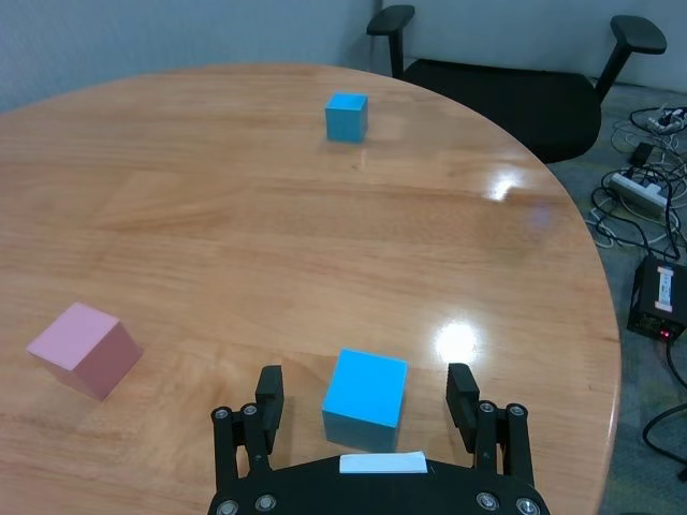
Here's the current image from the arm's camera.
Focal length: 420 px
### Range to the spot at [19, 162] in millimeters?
372 millimeters.

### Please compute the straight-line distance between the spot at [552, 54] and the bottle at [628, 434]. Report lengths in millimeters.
I don't see the bottle anywhere in the frame.

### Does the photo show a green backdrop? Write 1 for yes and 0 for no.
0

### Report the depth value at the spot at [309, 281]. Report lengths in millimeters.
253 millimeters.

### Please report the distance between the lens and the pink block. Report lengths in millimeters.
190 millimeters.

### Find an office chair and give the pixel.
[516, 81]

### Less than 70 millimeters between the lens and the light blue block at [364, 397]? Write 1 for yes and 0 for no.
0

